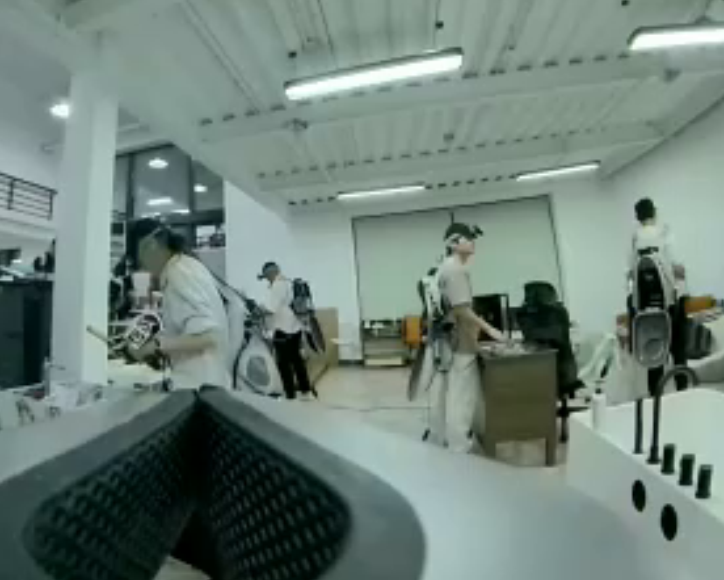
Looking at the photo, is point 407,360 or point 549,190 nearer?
point 549,190

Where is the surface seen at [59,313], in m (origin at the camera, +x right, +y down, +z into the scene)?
(-1.524, 0.200, 1.684)

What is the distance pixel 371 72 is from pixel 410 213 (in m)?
3.380

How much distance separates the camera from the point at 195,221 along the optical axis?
4.693 metres

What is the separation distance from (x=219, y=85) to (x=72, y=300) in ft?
6.620

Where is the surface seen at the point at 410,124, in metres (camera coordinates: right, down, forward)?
(0.568, -1.643, 4.007)

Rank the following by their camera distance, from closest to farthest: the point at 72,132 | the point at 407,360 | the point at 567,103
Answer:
the point at 72,132 < the point at 567,103 < the point at 407,360

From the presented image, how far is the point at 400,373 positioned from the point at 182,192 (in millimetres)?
3713

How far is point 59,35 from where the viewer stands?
1356mm

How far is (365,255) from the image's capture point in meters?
5.684

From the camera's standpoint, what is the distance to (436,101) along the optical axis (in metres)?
3.304

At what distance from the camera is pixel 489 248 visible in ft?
18.177

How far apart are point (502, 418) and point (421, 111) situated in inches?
105.82

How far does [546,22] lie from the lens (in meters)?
2.583

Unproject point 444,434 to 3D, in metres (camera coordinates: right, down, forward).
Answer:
(0.592, 0.987, 2.920)

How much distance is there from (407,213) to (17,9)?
506.5 cm

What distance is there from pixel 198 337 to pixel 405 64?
2012mm

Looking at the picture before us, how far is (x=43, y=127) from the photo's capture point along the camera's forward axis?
3.005 meters

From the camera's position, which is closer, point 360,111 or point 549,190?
point 360,111

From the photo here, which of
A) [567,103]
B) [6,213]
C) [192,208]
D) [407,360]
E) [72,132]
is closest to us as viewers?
[72,132]

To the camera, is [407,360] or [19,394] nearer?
[19,394]

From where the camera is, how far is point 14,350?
1.515 m

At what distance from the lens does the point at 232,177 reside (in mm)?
4110
